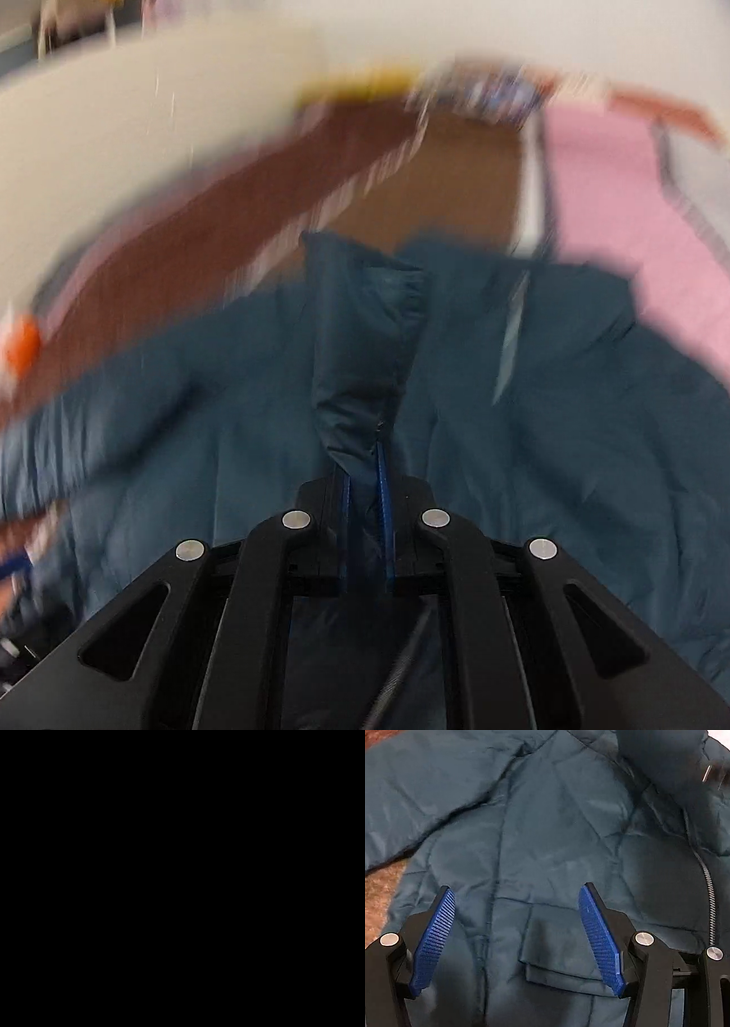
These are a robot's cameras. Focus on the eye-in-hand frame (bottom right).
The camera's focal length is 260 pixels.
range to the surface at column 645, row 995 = 61 millimeters.
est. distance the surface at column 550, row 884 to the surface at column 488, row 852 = 52 millimeters.
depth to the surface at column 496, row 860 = 188 millimeters.
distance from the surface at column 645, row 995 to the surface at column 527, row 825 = 170 millimeters.
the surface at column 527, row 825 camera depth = 207 millimeters.
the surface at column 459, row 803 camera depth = 191 millimeters.
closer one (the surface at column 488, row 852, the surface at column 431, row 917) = The surface at column 431, row 917.
